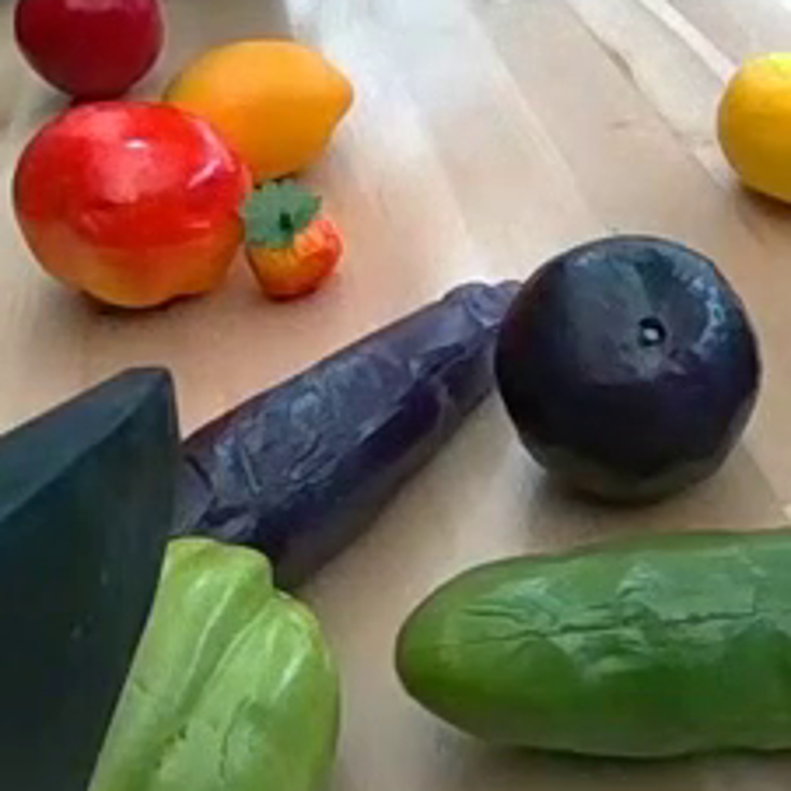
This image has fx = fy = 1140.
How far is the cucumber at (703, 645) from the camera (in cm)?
21.7
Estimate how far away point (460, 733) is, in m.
0.24
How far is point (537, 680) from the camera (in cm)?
22.2
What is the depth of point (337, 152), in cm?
47.4
